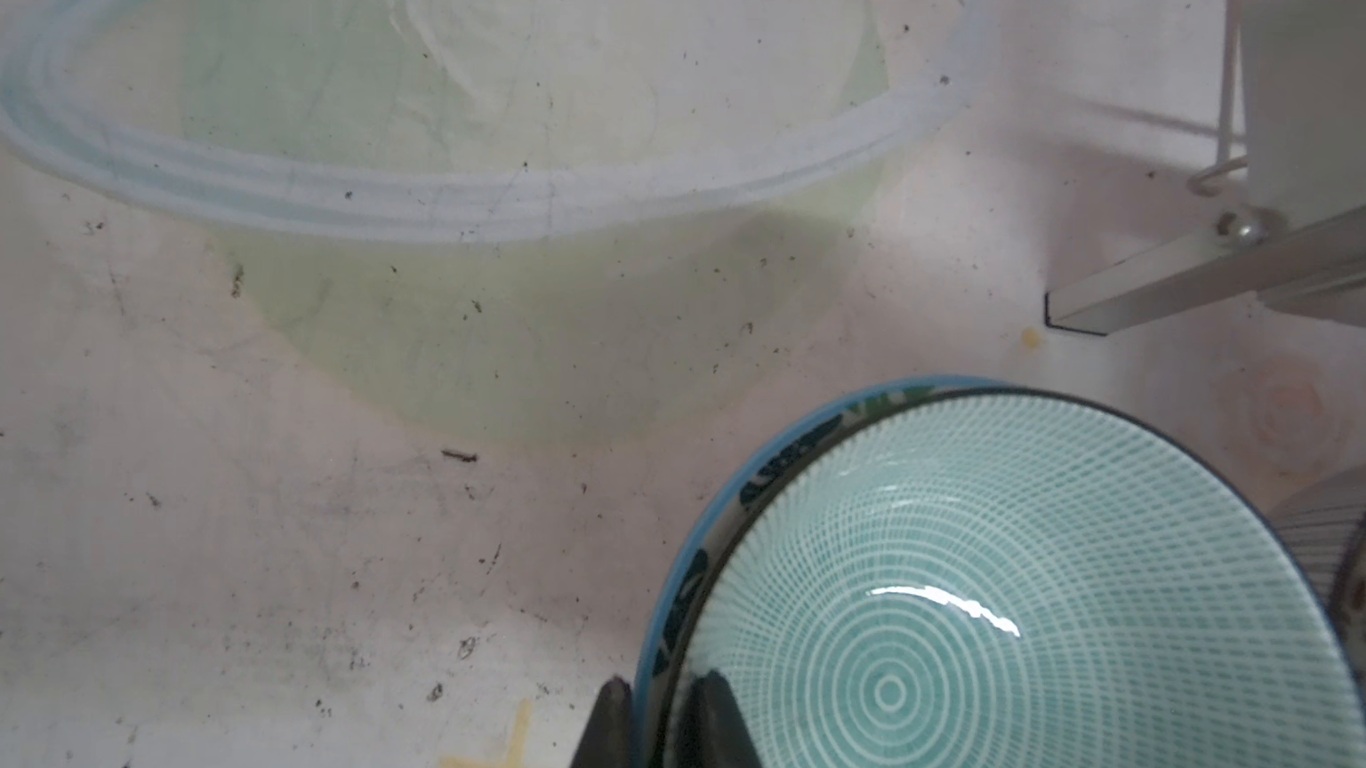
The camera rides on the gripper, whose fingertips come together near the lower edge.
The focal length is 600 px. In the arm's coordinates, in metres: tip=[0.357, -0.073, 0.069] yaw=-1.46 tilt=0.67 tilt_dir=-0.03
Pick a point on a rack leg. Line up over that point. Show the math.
Rack leg: pixel (1313, 44)
Where the gripper would land: (636, 639)
Error right in the picture ≈ 0.141 m
Error up in the picture ≈ 0.121 m
Picture right, in the arm's axes = (cos(yaw), sin(yaw)) = (cos(-1.46), sin(-1.46)) = (0.111, -0.994)
Picture up, in the arm's axes = (-sin(yaw), cos(yaw)) = (0.994, 0.111)
Move = error right × picture right + error up × picture up = 0.141 × (0.111, -0.994) + 0.121 × (0.994, 0.111) = (0.136, -0.127) m
New position = tip + move = (0.357, -0.073) + (0.136, -0.127) = (0.493, -0.200) m
Distance to move = √(0.136² + (-0.127)²) = 0.186 m
Already lined up (within 0.02 m)? 0.186 ≥ 0.02, so no
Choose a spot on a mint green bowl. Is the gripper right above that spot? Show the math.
Mint green bowl: pixel (1036, 676)
Where the gripper would land: (636, 639)
Error right in the picture ≈ 0.081 m
Error up in the picture ≈ -0.003 m
Picture right, in the arm's axes = (cos(yaw), sin(yaw)) = (cos(-1.46), sin(-1.46)) = (0.111, -0.994)
Picture up, in the arm's axes = (-sin(yaw), cos(yaw)) = (0.994, 0.111)
Move = error right × picture right + error up × picture up = 0.081 × (0.111, -0.994) + (-0.003) × (0.994, 0.111) = (0.006, -0.081) m
New position = tip + move = (0.357, -0.073) + (0.006, -0.081) = (0.363, -0.154) m
Distance to move = √(0.006² + (-0.081)²) = 0.081 m
Lined up (within 0.02 m)? 0.081 ≥ 0.02, so no
